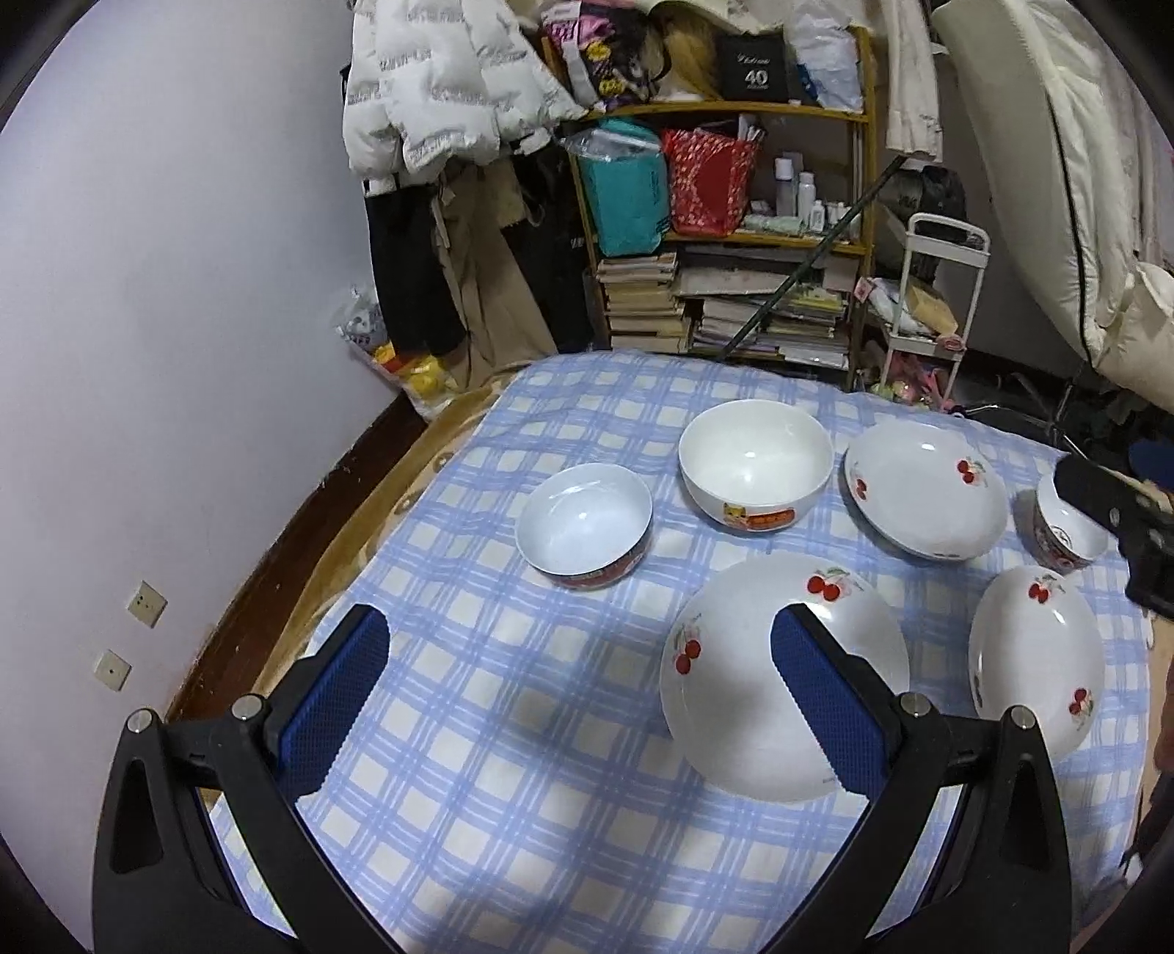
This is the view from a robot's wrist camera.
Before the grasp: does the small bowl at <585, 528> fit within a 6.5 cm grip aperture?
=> no
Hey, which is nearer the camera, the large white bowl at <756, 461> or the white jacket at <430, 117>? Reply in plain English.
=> The nearer one is the large white bowl.
